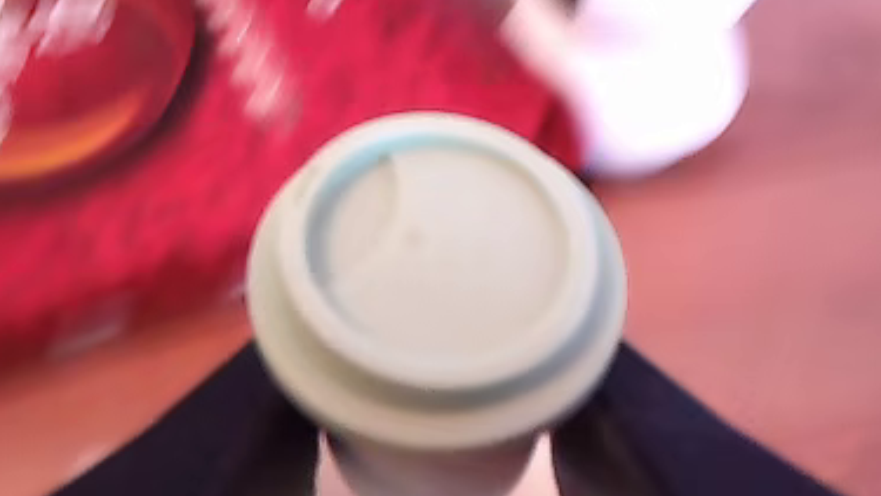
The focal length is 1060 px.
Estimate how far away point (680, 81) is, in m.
0.34
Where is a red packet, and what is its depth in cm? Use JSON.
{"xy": [31, 149], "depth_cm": 30.4}
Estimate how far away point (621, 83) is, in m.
0.33
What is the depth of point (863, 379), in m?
0.30
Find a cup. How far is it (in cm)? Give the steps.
Position in the image: (438, 290)
Endpoints: (284, 185), (565, 418)
Apparent size = √((565 − 284)² + (418 − 185)²) = 365 px
Actual size ≈ 3.4 cm
Depth = focal length × actual size ÷ apparent size = 1060 × 3.4 ÷ 365 = 9.9 cm
